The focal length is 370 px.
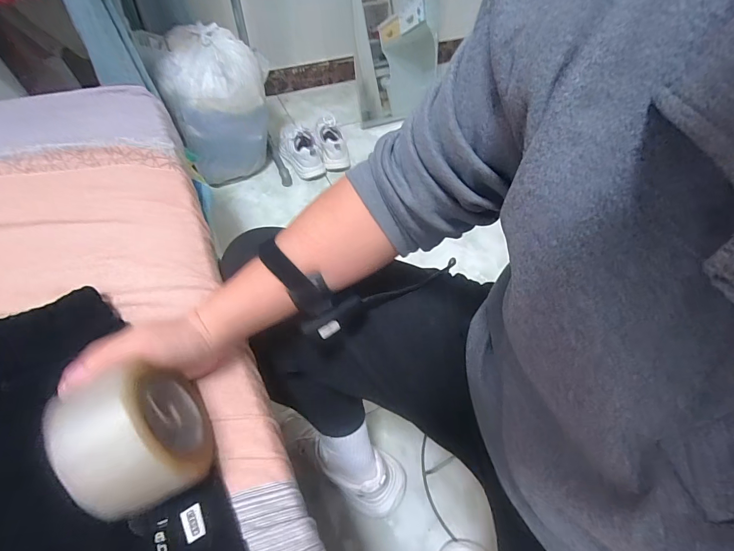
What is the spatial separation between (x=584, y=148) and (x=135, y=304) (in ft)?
1.390

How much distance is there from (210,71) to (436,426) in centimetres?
99.8

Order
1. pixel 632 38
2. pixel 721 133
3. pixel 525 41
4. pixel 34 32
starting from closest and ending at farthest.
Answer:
pixel 721 133 < pixel 632 38 < pixel 525 41 < pixel 34 32

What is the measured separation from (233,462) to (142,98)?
2.033ft

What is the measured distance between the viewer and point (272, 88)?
147.4 centimetres

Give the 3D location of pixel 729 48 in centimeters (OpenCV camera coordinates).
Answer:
(11.7, -7.3, 11.8)

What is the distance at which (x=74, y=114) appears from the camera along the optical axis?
568mm

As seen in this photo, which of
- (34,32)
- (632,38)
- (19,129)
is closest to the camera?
(632,38)

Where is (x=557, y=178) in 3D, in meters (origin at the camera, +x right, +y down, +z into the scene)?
(0.086, -0.044, 0.164)

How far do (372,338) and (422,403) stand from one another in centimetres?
10.0

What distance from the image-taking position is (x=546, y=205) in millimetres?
169

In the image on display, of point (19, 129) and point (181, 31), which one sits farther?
point (181, 31)

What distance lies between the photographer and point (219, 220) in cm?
104.4

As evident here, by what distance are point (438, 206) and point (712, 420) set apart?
7.91 inches

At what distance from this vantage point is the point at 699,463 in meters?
0.155

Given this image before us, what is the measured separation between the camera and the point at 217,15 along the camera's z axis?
131.4 cm

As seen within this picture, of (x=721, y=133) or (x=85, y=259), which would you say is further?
(x=85, y=259)

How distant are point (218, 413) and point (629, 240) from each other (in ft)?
1.208

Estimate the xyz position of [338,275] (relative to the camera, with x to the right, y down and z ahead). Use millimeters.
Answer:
(-27, 0, 346)

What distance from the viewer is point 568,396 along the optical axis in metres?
0.186

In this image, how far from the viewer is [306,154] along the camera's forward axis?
3.826 feet

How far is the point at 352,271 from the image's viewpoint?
0.348 m

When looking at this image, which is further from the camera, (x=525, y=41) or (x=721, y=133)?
(x=525, y=41)
